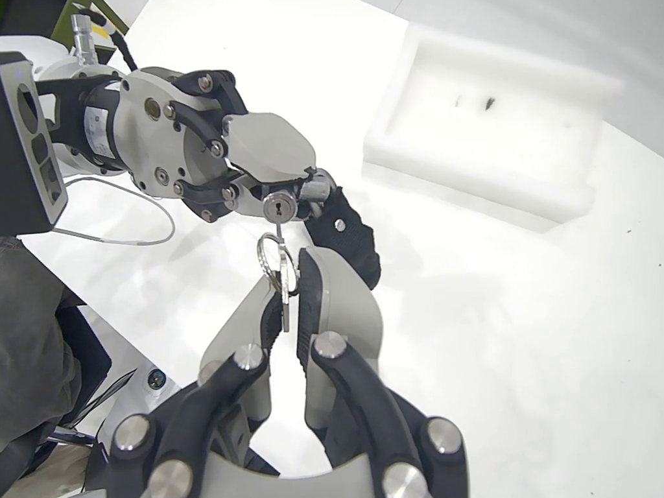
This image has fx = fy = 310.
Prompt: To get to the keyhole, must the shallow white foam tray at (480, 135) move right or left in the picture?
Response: left

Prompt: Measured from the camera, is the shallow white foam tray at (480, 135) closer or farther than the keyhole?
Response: farther

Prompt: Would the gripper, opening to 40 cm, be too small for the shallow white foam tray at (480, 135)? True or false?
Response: false

